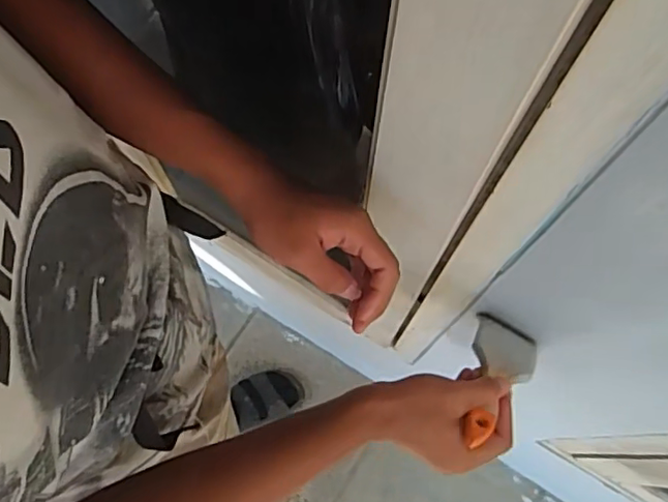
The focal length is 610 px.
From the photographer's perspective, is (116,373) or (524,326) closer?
(116,373)

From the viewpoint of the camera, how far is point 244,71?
0.746m

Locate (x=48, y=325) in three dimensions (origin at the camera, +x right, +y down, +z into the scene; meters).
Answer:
(-0.140, 0.037, 0.300)

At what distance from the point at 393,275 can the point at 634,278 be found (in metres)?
0.166

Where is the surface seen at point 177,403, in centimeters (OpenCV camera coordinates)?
(-13.8, 13.4, 53.8)

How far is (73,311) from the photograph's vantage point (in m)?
0.330

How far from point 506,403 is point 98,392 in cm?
34.3

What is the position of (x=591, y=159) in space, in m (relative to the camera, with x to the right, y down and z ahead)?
(0.141, -0.050, 0.332)

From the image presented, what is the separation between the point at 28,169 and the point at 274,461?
30.5 cm

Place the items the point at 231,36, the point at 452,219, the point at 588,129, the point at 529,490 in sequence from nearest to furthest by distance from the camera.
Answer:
1. the point at 588,129
2. the point at 452,219
3. the point at 231,36
4. the point at 529,490

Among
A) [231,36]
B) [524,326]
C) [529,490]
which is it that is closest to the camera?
[524,326]

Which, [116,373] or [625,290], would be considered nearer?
[116,373]

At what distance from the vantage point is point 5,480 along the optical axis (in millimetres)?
280

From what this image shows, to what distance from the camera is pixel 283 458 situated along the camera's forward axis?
485 mm

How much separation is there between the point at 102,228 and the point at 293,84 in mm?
469

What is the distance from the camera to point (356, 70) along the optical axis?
1.270 feet

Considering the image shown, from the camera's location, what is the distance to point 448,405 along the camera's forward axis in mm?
505

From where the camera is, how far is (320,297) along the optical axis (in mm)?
1044

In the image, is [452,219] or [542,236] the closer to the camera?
[542,236]

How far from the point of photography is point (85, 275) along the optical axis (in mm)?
334

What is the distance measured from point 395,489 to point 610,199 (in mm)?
1249

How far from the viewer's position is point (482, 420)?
0.513m

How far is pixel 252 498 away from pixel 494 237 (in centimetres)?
27.3
